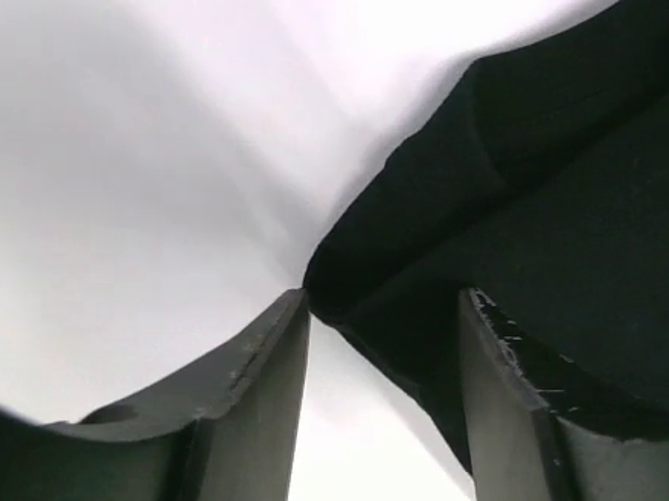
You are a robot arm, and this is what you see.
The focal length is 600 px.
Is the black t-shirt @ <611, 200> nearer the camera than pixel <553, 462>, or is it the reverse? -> pixel <553, 462>
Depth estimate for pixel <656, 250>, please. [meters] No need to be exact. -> roughly 0.15 m
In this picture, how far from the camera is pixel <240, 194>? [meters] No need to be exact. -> roughly 0.15 m
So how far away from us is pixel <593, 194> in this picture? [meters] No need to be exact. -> roughly 0.14 m
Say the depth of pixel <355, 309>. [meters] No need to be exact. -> roughly 0.15 m
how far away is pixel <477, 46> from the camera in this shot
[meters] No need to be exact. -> roughly 0.14 m
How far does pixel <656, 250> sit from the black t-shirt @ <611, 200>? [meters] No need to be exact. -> roughly 0.02 m
